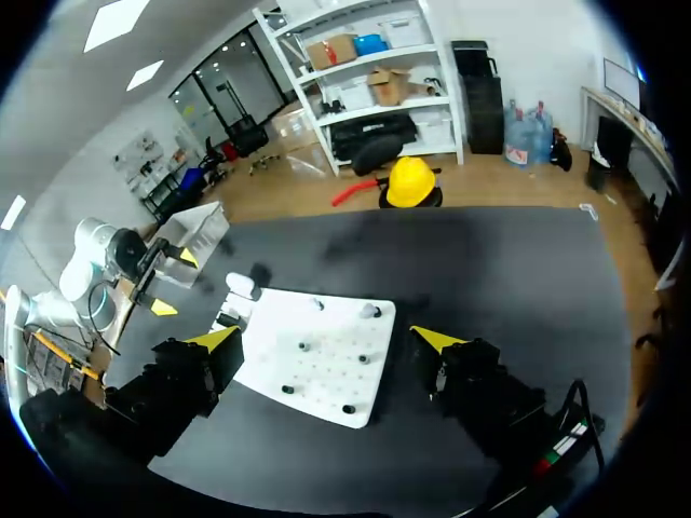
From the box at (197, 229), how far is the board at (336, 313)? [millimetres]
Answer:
Measured in 3D, the distance from the box at (197, 229) to the board at (336, 313) is 414 millimetres.
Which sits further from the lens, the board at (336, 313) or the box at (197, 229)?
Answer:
Of the pair the box at (197, 229) and the board at (336, 313), the one farther out is the box.
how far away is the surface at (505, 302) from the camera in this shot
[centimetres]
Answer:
The camera sees the surface at (505, 302) at a depth of 21.6 centimetres.
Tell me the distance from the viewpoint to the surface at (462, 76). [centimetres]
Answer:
The surface at (462, 76) appears at a camera distance of 112.4 centimetres.
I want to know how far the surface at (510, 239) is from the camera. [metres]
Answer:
In this image, the depth of the surface at (510, 239) is roughly 0.265 metres.
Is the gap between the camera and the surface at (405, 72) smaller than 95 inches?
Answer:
yes
